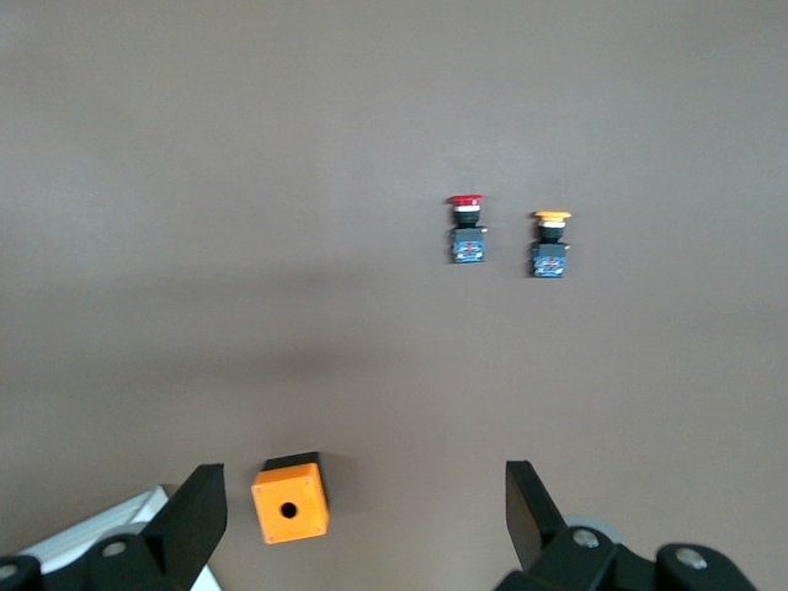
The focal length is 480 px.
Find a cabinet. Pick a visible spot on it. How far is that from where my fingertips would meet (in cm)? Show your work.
Where the fingertips would meet: at (365, 470), depth ≈ 16.4 cm
Cabinet: at (292, 498), depth ≈ 55.6 cm
Ahead = object depth - fingertip depth = 55.6 - 16.4 = 39.2 cm
Right of the fingertips ≈ -11.2 cm
Down from the fingertips ≈ 17.6 cm
Straight-line distance = sqrt(ahead^2 + right^2 + down^2) = sqrt(39.2^2 + (-11.2)^2 + 17.6^2) = 44.4 cm
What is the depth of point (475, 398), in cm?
60.7
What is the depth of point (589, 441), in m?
0.618
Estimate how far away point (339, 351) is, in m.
0.594
